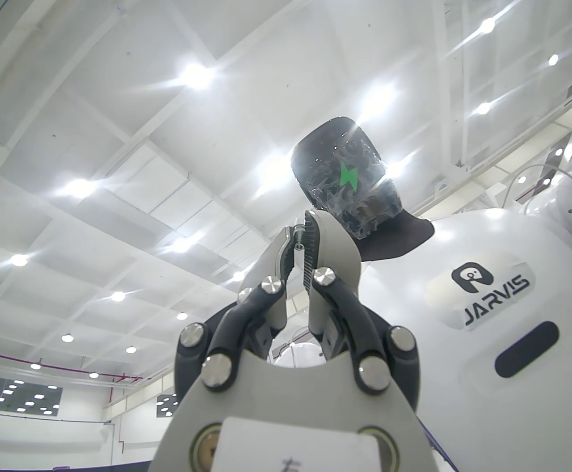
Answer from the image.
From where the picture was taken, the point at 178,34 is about 9.2 feet away.
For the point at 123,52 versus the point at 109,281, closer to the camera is the point at 123,52.
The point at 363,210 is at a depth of 1.2 feet.
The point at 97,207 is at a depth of 12.3 feet.
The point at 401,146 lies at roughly 13.5 feet from the camera.
